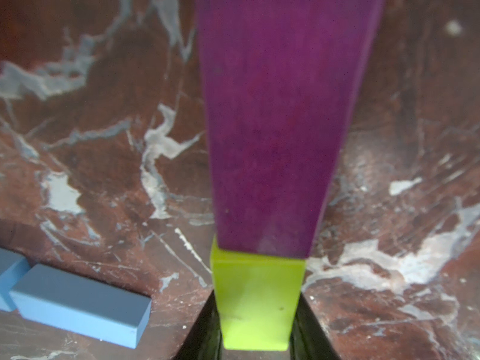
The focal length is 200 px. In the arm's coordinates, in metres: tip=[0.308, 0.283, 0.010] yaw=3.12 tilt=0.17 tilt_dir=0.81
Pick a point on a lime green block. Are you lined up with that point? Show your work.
Lime green block: at (254, 296)
Spot straight below the gripper: (257, 295)
Gap right in the picture: about 0.000 m
Gap up in the picture: about 0.024 m
Picture right, in the arm's axes = (cos(yaw), sin(yaw)) = (cos(3.12), sin(3.12)) = (-1.000, 0.022)
Picture up, in the arm's axes = (-sin(yaw), cos(yaw)) = (-0.022, -1.000)
Move = gap right * picture right + gap up * picture up = 0.000 * (-1.000, 0.022) + 0.024 * (-0.022, -1.000) = (-0.001, -0.024) m
Goal = tip + move = (0.308, 0.283) + (-0.001, -0.024) = (0.307, 0.259) m
Length of the move = sqrt((-0.001)^2 + (-0.024)^2) = 0.024 m
Lined up (within 0.02 m)? 0.024 >= 0.02, so no
